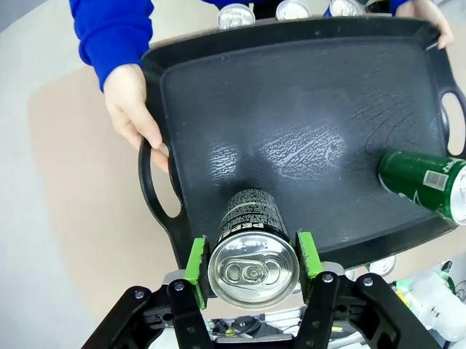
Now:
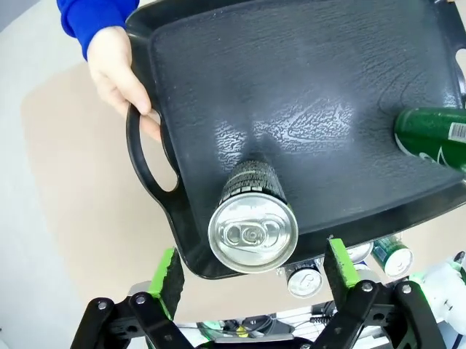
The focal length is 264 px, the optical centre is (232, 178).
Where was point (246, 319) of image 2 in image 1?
[235, 321]
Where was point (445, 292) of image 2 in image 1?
[432, 300]
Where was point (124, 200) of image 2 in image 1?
[124, 197]
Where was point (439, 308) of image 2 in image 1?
[426, 315]
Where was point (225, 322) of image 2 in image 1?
[215, 323]
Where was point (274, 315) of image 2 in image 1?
[262, 317]
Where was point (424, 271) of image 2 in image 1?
[411, 279]
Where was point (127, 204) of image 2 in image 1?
[126, 202]
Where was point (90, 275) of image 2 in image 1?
[85, 270]
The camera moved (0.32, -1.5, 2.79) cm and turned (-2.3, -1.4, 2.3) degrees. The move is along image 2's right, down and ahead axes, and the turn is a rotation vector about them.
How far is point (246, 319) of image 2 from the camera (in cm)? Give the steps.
In image 1: (235, 321)
Lens distortion: too large to triangulate
Depth ≈ 67.8 cm
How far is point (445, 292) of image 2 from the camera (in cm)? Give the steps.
In image 1: (432, 300)
Lens distortion: too large to triangulate
Depth ≈ 51.5 cm
